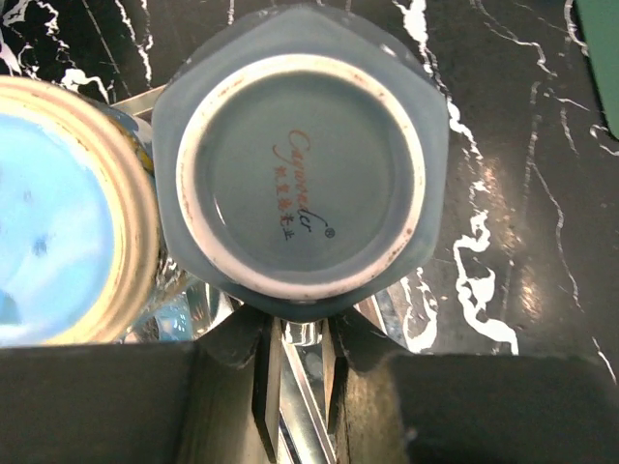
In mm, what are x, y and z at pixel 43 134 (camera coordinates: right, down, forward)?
(-68, -26, 95)

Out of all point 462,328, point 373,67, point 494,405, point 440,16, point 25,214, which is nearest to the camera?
point 494,405

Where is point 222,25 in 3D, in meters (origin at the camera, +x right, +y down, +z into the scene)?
(-0.048, -0.114, 0.202)

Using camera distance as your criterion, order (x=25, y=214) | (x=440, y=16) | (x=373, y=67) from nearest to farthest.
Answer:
(x=373, y=67)
(x=25, y=214)
(x=440, y=16)

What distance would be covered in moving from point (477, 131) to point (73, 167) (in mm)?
195

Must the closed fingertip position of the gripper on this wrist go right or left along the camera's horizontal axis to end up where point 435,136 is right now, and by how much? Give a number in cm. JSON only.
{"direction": "right", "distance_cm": 2.5}

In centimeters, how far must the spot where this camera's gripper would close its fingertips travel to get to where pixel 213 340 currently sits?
7.2

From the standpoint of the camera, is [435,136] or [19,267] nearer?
[435,136]

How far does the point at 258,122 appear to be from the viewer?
7.1cm

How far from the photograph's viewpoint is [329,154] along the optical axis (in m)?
0.072

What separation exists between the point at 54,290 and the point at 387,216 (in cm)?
9.1

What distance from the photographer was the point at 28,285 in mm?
101

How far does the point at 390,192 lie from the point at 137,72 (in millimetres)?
191

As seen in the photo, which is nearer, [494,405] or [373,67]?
[494,405]

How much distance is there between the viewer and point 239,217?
7.7cm

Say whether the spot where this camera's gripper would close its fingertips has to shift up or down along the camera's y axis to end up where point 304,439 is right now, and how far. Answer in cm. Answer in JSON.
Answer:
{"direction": "down", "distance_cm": 10.6}

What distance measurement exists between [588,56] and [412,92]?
20.2cm

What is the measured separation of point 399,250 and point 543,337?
200mm

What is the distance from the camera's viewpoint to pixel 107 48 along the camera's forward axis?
20.4 centimetres

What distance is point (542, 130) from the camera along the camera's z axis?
20.8 cm

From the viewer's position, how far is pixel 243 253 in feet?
0.256

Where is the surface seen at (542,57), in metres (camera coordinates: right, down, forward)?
(0.127, -0.098, 0.204)

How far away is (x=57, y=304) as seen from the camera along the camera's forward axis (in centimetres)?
10.2

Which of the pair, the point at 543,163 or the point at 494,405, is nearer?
the point at 494,405

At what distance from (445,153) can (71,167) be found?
9.1cm

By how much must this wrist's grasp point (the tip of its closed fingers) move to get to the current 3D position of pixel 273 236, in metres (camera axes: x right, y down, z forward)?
(-0.006, -0.019, -0.072)

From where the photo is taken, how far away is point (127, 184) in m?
0.097
